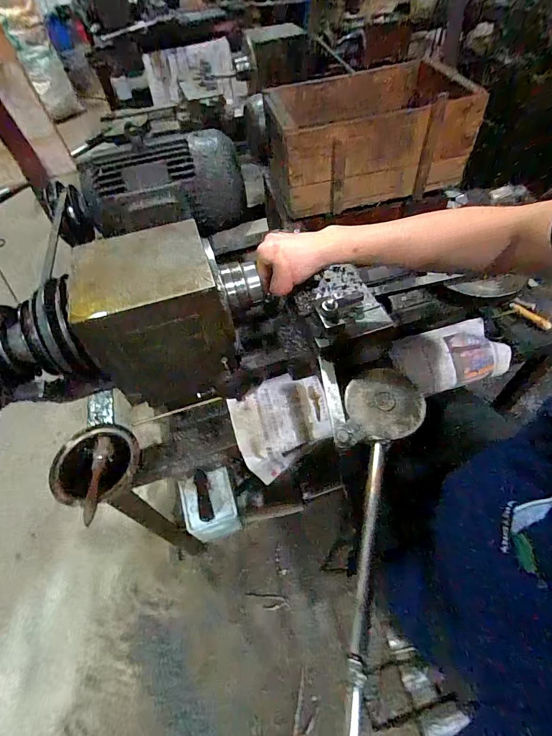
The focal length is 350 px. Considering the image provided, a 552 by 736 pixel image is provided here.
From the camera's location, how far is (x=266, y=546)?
3.853 ft

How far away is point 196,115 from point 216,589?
1.549 metres

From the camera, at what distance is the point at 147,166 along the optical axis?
0.656 meters

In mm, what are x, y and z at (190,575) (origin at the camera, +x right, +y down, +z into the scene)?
(-279, 673, 1150)

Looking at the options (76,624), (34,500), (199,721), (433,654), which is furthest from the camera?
(34,500)

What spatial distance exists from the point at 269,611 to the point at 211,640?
0.606 feet

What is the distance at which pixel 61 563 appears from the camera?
1.243 m

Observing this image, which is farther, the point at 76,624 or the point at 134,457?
the point at 76,624

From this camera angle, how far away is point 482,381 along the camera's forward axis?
0.707 m

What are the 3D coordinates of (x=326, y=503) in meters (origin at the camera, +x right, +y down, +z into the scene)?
(0.155, 0.415, 1.083)

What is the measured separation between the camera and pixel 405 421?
0.443m

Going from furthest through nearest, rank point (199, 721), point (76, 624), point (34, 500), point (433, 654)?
point (34, 500) > point (76, 624) > point (199, 721) > point (433, 654)

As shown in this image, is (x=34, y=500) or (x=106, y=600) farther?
(x=34, y=500)

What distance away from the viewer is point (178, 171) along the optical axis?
0.672 metres

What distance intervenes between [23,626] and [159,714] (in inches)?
19.11

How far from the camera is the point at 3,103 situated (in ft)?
2.278

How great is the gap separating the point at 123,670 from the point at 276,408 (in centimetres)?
99.0

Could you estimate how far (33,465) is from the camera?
1439 millimetres

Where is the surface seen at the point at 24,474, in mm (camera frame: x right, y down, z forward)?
(-1007, 427, 1416)

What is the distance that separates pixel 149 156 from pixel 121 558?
118.4 cm

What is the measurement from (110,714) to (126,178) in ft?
4.417

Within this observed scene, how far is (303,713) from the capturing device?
0.956m
